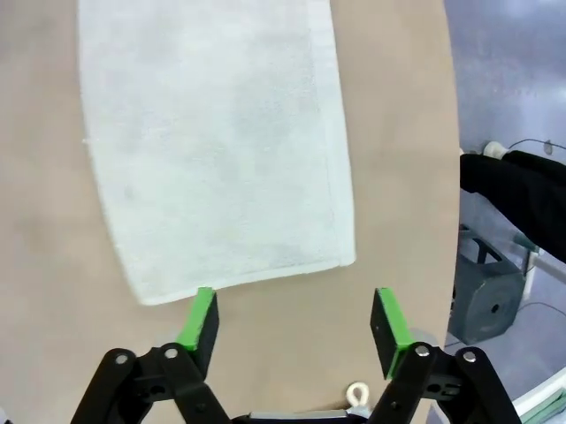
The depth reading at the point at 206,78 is 19.8 cm.
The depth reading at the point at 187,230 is 22.6 cm.
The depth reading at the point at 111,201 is 21.3 cm.
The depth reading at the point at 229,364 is 26.5 cm.
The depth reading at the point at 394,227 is 24.6 cm.
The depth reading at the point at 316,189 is 22.9 cm.
